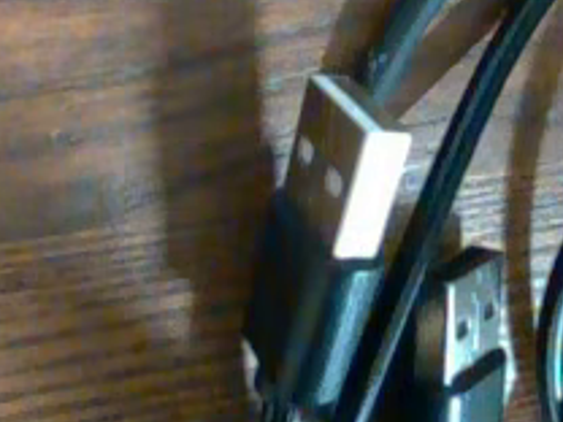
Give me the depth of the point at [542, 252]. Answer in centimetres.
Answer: Approximately 10.6 centimetres.
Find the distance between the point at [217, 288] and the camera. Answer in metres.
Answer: It's 0.092 metres away.
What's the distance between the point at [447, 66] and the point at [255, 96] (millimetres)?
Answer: My estimate is 22 millimetres.
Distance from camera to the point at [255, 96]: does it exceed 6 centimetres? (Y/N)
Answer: Y
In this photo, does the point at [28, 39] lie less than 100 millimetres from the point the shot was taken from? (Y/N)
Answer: Y
